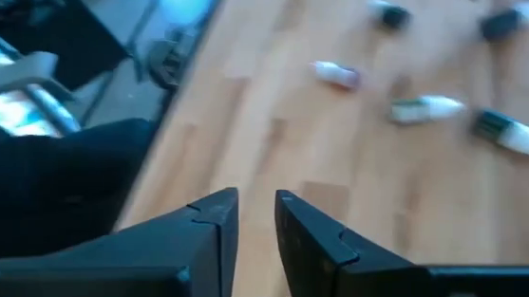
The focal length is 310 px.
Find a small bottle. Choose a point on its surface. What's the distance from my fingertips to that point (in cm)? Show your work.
Where the fingertips would meet: at (260, 201), depth ≈ 10.9 cm
Small bottle: at (425, 109), depth ≈ 24.0 cm
Forward = object depth − fingertip depth = 24.0 − 10.9 = 13.1 cm
Right of the fingertips ≈ 14.1 cm
Down from the fingertips ≈ -5.0 cm
Straight-line distance = √(forward² + right² + down²) = √(13.1² + 14.1² + (-5.0)²) = 19.9 cm
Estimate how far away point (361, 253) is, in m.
0.062
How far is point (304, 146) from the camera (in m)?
0.286
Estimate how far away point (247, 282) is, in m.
0.246
